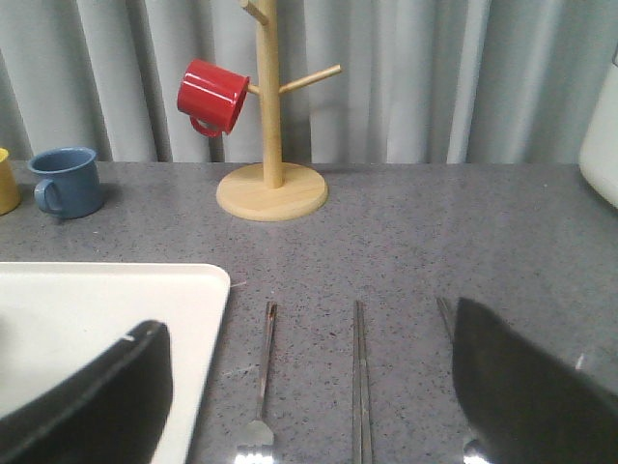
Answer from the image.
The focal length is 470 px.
up or down in the cam view to aim at the slim silver utensil at (361, 424)
Down in the wrist-cam view.

what's the side-to-side gap from the fingers to the slim silver utensil at (361, 424)
0.036 m right, approximately.

Depth estimate for the slim metal handle at (271, 309), please.
I'd say 0.446 m.

What vertical jog, in the gripper frame, puts the fingertips in line with the fork at (256, 437)?
Moving 0.190 m down aligns it.

What is the distance between the camera and the fork at (256, 437)?
Close to 0.336 m.

Range to the slim silver utensil at (361, 424)?
About 0.344 m.

